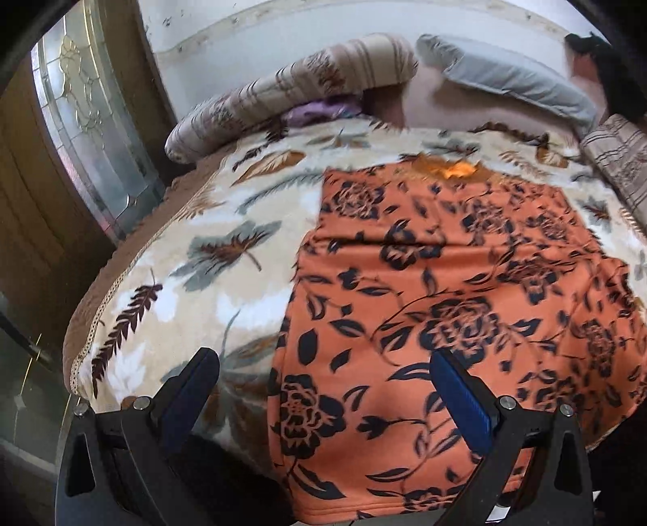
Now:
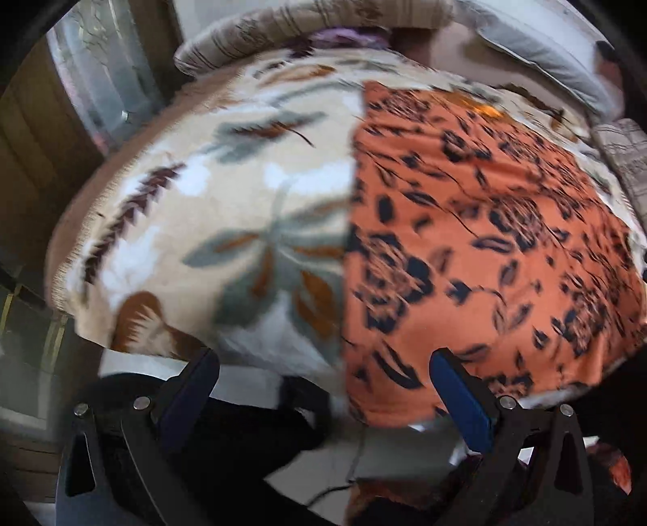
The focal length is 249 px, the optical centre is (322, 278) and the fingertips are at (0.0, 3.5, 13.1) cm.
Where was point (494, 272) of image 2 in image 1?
[418, 401]
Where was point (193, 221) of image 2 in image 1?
[165, 346]
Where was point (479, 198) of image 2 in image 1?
[417, 314]
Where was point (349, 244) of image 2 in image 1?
[271, 386]
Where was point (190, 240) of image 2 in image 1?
[164, 362]
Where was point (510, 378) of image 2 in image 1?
[445, 489]
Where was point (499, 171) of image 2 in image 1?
[453, 264]
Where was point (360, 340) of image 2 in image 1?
[282, 463]
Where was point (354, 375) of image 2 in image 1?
[281, 486]
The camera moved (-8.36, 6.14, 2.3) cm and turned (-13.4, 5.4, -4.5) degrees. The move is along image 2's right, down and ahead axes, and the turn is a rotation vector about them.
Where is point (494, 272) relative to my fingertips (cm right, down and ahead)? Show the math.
Same point in image 1: (418, 401)
Lens distortion: too large to triangulate
Depth ≈ 16.0 cm
Right of the camera ≈ 13.4 cm
Down from the camera ≈ -0.4 cm
From the fingertips = (right, down, depth) - fingertips = (13.4, -0.4, 16.0) - (0.0, 3.5, 13.1) = (13.4, -3.9, 2.9) cm
Would closing now pinch that exact spot? no
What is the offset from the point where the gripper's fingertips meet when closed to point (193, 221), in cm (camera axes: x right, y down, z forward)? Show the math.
Same point in image 1: (165, 346)
Lens distortion: too large to triangulate
Depth ≈ 20.3 cm
Right of the camera ≈ -11.9 cm
Down from the camera ≈ -5.2 cm
From the fingertips = (right, down, depth) - fingertips = (-11.9, -5.2, 20.3) - (0.0, 3.5, 13.1) = (-11.9, -8.7, 7.2) cm
Would closing now pinch that exact spot? no
